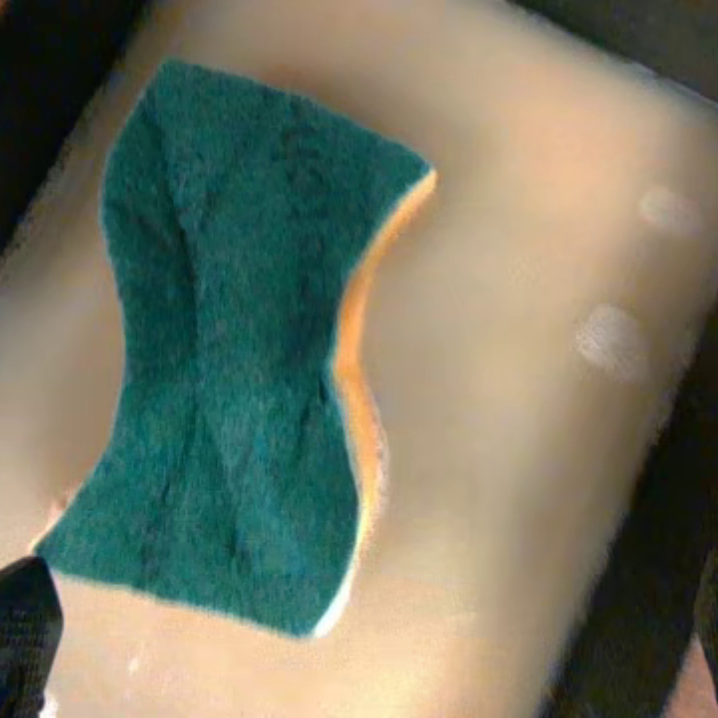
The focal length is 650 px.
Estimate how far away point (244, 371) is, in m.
0.140
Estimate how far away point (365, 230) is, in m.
0.145
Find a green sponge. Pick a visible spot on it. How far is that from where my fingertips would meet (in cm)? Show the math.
Where the fingertips would meet: pixel (374, 590), depth ≈ 9.5 cm
Green sponge: pixel (254, 192), depth ≈ 14.3 cm
Ahead = object depth - fingertip depth = 14.3 - 9.5 = 4.8 cm
Right of the fingertips ≈ -2.7 cm
Down from the fingertips ≈ -7.1 cm
Straight-line distance = sqrt(ahead^2 + right^2 + down^2) = sqrt(4.8^2 + (-2.7)^2 + (-7.1)^2) = 9.0 cm
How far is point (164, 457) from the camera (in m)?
0.137
